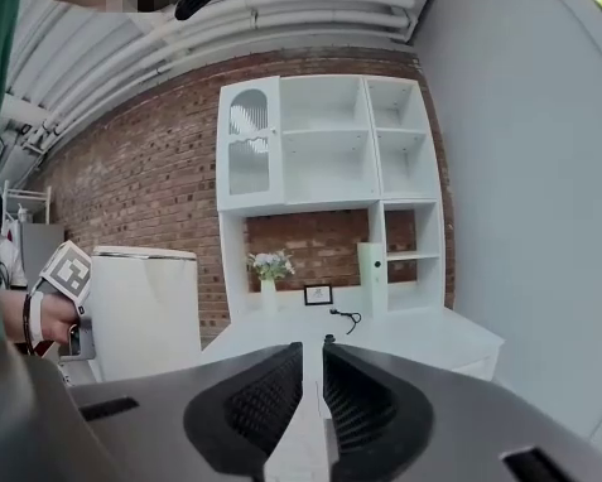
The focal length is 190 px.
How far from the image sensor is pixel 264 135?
0.788 metres

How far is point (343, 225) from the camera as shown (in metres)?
1.091

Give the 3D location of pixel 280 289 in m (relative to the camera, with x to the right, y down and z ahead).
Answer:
(-0.124, 0.294, 1.130)

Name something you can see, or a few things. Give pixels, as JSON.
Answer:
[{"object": "plain pale wall", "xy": [538, 191]}]

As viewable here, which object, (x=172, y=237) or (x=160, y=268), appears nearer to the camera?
(x=160, y=268)

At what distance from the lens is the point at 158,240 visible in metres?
1.211

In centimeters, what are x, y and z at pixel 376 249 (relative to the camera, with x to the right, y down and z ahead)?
(31.4, 3.2, 75.3)

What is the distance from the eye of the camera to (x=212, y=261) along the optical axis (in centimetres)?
116.9

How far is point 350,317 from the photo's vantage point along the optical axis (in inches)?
31.35

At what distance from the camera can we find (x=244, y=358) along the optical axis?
0.084 m

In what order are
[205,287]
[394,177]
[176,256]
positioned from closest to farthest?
1. [176,256]
2. [394,177]
3. [205,287]

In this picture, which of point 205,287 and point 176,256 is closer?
point 176,256

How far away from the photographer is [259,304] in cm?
105.6

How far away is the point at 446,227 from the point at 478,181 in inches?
14.34

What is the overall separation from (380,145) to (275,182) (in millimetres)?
595

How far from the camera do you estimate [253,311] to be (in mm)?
970

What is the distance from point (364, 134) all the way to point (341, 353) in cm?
94.9

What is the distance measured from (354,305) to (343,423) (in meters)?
0.935
